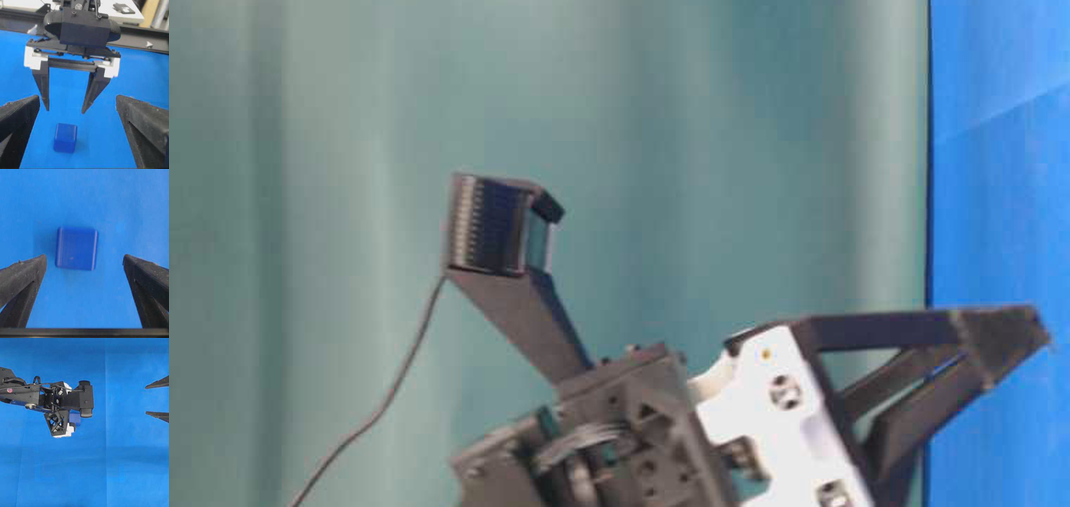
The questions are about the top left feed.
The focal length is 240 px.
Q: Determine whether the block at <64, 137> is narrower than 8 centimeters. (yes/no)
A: yes
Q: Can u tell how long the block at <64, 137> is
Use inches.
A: 2.1 inches
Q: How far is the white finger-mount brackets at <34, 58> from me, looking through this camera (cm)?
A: 31.2 centimeters
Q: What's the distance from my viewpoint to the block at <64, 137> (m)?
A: 0.434 meters
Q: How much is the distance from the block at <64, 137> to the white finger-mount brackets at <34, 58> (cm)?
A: 17.8 centimeters
